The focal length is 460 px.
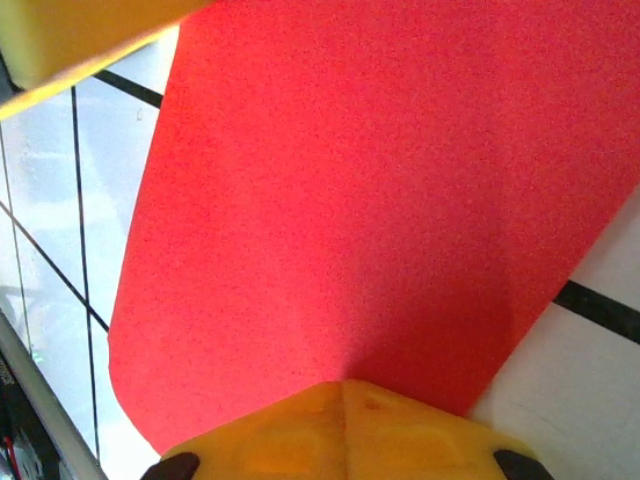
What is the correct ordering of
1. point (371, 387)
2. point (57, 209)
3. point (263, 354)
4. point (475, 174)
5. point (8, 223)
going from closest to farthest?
point (475, 174)
point (371, 387)
point (263, 354)
point (57, 209)
point (8, 223)

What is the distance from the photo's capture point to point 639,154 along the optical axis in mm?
49

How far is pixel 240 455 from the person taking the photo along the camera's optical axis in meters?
0.066

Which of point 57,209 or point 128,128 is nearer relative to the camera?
point 128,128

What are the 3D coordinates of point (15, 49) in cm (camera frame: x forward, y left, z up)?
(6.4, 4.2, 2.7)

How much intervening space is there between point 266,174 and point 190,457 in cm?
5.3

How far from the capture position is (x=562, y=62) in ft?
0.169

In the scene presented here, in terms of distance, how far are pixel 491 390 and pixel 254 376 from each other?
62 mm

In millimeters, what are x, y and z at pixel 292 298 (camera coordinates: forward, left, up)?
(97, 6, -12)

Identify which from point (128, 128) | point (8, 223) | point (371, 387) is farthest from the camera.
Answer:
point (8, 223)

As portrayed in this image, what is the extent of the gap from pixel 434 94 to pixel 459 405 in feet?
0.162

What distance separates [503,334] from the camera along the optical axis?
0.216ft

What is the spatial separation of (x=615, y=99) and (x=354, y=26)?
3.9 cm

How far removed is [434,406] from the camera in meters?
0.078

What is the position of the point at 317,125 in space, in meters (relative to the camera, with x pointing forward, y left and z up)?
(0.080, 0.000, 0.020)

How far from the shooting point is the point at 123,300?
0.154 metres

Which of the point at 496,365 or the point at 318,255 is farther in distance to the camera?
the point at 318,255

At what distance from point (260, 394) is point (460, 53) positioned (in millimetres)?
91

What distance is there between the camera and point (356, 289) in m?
0.083

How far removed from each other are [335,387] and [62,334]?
20.7 centimetres

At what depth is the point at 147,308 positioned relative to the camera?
145 millimetres

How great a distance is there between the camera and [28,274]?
26.1 cm
